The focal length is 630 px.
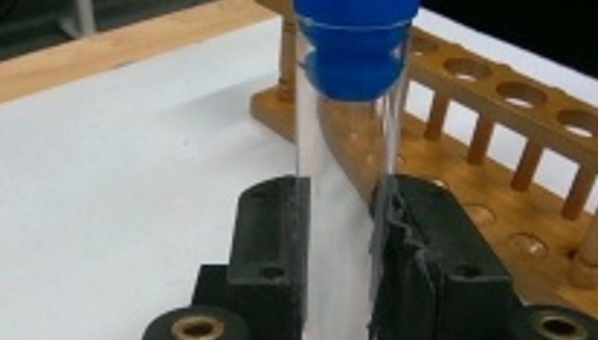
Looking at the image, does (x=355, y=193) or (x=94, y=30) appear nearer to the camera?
(x=355, y=193)

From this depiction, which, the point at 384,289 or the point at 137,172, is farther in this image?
the point at 137,172

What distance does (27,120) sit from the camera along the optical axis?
39.5 cm

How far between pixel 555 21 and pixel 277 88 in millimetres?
768

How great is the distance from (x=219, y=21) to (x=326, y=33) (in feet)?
1.77

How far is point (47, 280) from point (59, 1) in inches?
80.17

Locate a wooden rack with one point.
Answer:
(523, 152)

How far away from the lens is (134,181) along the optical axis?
353mm

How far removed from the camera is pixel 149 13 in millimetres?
2098

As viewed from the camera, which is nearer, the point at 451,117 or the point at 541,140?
the point at 541,140

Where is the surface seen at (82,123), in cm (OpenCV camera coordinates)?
(-13.7, -2.9, 39.7)

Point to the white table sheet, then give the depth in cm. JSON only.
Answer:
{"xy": [30, 239], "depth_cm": 30.9}

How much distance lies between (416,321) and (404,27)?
3.6 cm

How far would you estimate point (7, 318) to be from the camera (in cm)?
26.8

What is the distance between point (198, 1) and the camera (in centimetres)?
219.9

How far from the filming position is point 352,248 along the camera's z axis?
0.263 ft

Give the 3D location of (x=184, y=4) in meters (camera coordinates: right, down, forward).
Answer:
(-0.392, -0.560, 2.174)

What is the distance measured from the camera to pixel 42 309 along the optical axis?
27.4cm

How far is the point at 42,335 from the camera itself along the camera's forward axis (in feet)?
0.86
